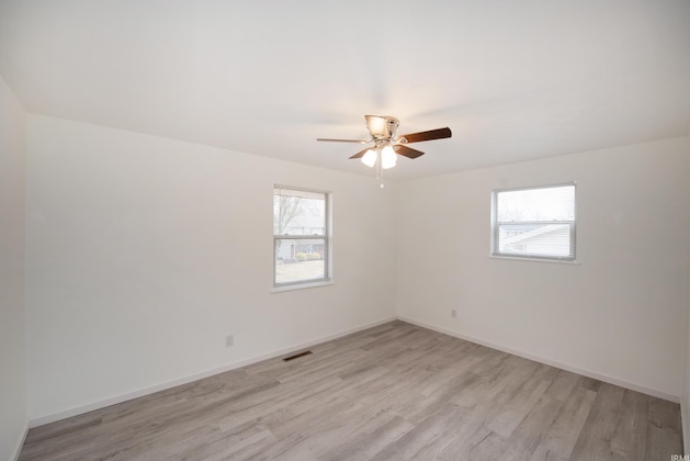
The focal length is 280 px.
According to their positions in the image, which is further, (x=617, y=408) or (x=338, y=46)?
(x=617, y=408)

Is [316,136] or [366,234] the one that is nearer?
[316,136]

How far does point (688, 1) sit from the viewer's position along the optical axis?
1.05 metres

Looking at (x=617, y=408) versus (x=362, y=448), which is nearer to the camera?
(x=362, y=448)

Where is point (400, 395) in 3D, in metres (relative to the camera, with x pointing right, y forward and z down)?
(0.53, 2.65, 1.56)

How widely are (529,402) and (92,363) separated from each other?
12.6 feet

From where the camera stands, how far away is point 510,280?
3.58 m

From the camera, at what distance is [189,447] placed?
200 centimetres

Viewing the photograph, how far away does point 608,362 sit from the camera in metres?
2.89

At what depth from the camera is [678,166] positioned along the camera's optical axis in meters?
2.53

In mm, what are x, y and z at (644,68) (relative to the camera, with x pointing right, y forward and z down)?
(1602, 1492, -865)

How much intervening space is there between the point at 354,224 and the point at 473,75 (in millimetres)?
2908

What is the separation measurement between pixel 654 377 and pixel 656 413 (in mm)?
419

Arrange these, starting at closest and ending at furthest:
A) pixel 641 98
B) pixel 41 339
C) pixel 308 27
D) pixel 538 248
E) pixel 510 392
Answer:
pixel 308 27
pixel 641 98
pixel 41 339
pixel 510 392
pixel 538 248

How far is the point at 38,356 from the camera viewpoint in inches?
85.7

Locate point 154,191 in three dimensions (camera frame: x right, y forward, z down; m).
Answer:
(-1.79, 2.65, -0.37)

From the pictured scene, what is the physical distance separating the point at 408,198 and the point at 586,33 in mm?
3479

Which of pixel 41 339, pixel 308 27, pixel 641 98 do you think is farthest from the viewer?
pixel 41 339

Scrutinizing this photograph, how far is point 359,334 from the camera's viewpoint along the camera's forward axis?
167 inches

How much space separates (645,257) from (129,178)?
4.87 m

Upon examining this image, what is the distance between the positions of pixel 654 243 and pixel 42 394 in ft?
17.8

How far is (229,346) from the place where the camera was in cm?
311

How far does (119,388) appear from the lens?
8.19 ft
